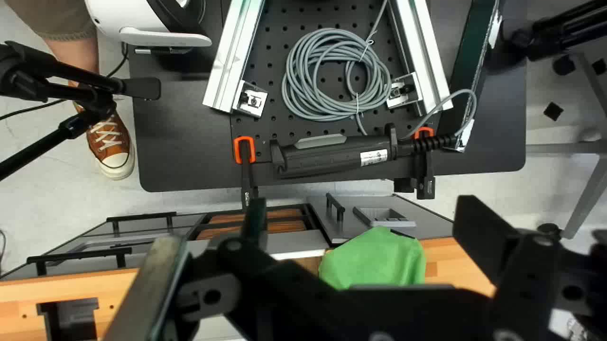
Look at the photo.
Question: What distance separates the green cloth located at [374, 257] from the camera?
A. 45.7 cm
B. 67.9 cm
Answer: B. 67.9 cm

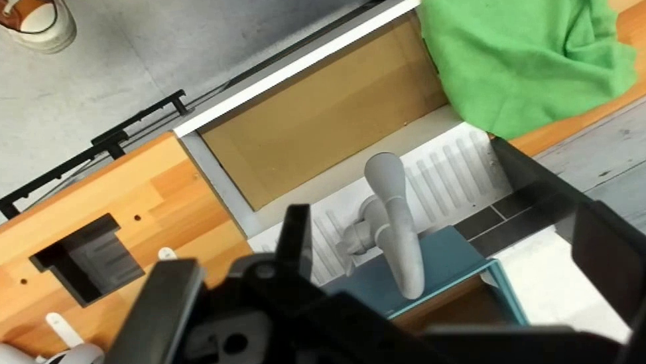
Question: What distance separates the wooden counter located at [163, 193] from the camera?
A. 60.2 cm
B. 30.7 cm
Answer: A. 60.2 cm

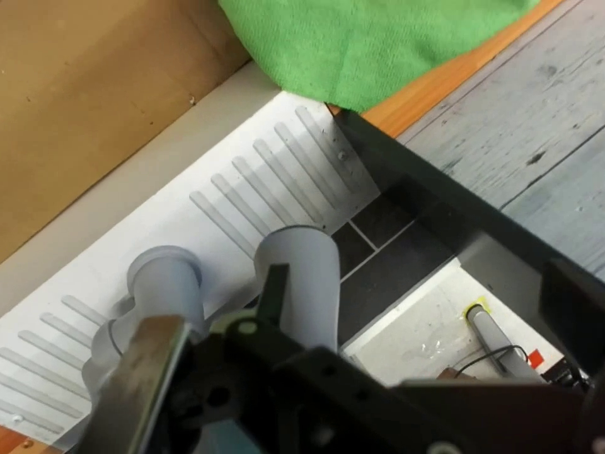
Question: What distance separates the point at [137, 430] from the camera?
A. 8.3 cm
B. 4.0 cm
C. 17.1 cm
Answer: A. 8.3 cm

